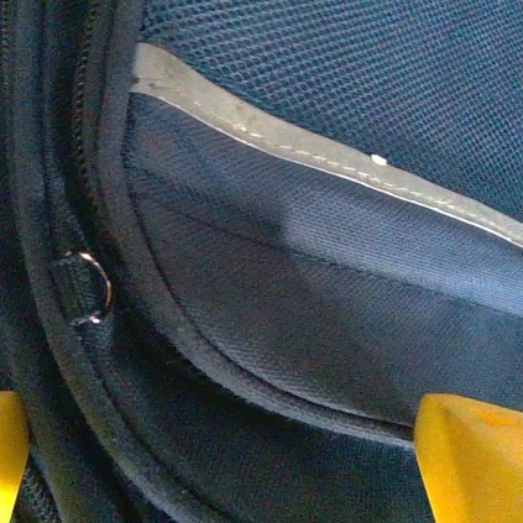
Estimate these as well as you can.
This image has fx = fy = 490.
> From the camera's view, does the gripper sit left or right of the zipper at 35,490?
right
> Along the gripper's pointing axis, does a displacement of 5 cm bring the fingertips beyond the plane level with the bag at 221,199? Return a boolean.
True
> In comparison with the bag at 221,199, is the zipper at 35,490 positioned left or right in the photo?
left
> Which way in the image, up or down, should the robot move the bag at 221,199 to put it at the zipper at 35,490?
down
